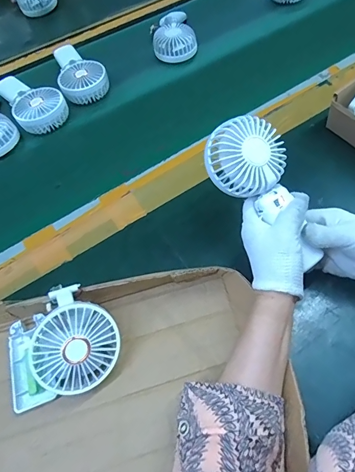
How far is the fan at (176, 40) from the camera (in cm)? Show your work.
Edge pixels: (174, 10), (174, 64)
Physical size: about 11.1 cm
Apparent size = 64 - 10 = 54 px
Focal length: about 350 px
Depth = focal length * physical size / apparent size = 350 * 11.1 / 54 = 71.9 cm
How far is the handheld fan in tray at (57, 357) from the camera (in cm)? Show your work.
Edge pixels: (78, 284), (16, 414)
Physical size: about 15.8 cm
Apparent size = sqrt((78 - 16)^2 + (414 - 284)^2) = 144 px
Depth = focal length * physical size / apparent size = 350 * 15.8 / 144 = 38.4 cm
